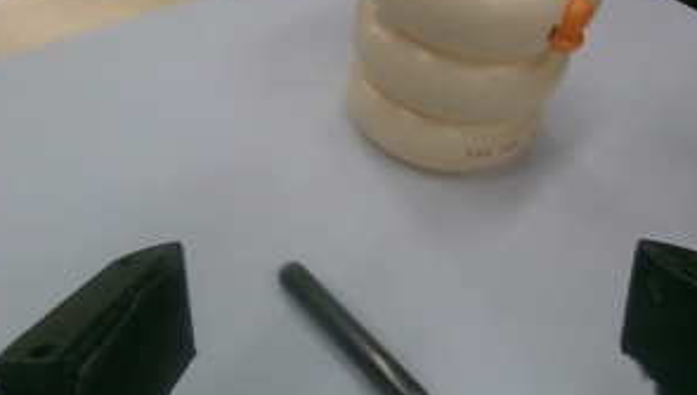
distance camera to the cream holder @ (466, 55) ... 203 mm
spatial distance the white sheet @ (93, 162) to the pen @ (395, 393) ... 172 mm
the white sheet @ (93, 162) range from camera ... 240 mm
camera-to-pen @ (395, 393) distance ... 172 mm
